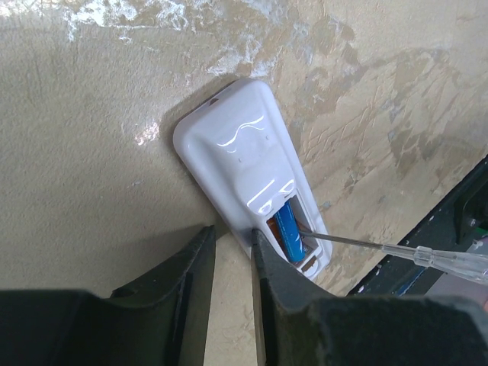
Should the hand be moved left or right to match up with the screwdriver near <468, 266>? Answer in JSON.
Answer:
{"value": "right"}
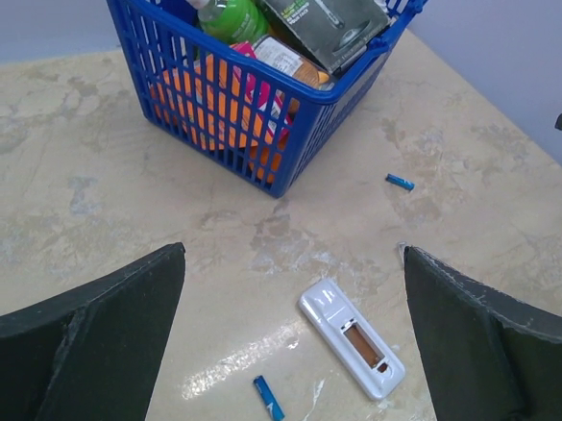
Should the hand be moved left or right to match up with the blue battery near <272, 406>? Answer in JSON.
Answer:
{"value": "left"}
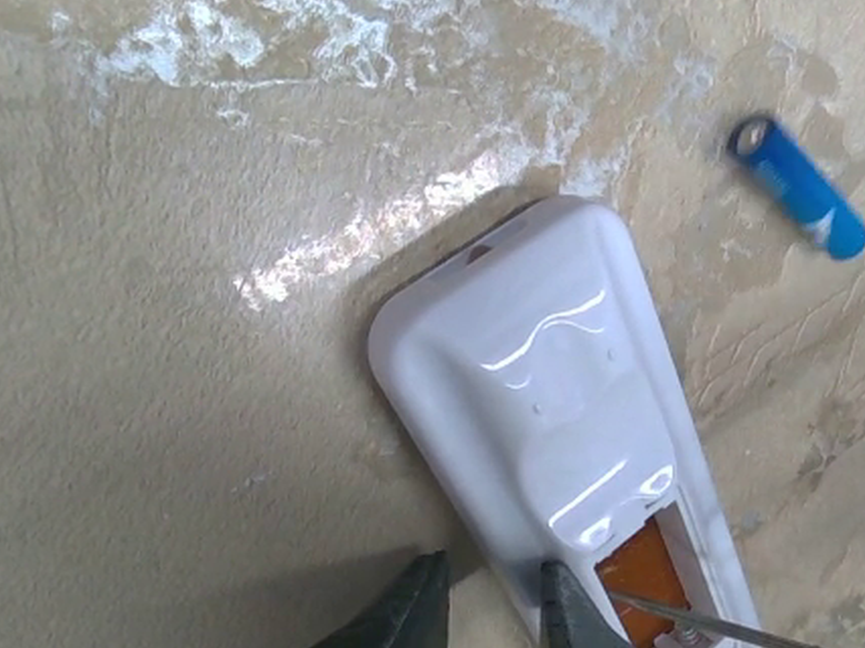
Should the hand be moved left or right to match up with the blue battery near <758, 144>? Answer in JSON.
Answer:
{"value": "right"}
